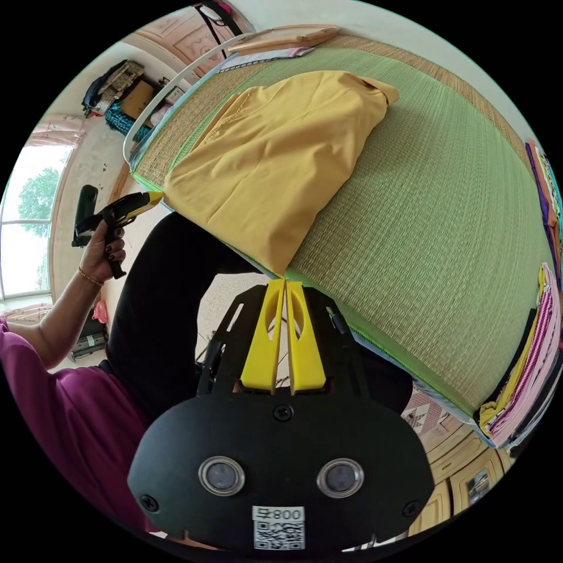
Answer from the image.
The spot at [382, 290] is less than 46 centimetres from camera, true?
yep

